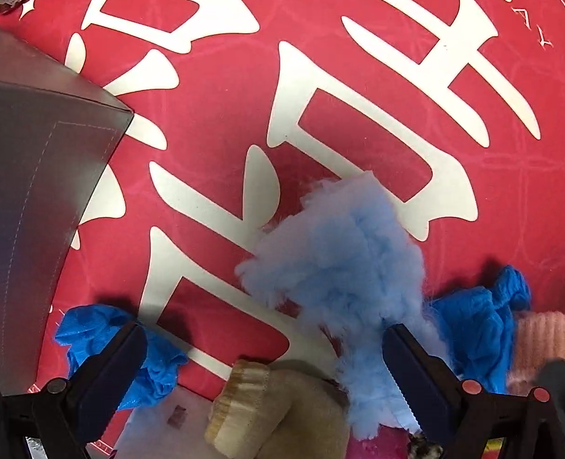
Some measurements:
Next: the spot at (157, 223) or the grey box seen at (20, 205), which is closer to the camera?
the grey box seen at (20, 205)

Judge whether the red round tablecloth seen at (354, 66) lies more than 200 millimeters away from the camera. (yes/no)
no

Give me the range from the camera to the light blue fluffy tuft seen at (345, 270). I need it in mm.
95 millimeters

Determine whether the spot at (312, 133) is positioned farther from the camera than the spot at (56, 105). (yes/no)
yes

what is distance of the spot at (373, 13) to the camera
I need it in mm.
99 millimeters

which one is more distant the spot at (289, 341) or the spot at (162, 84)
the spot at (289, 341)

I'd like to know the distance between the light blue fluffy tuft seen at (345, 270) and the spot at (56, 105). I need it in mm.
119 millimeters

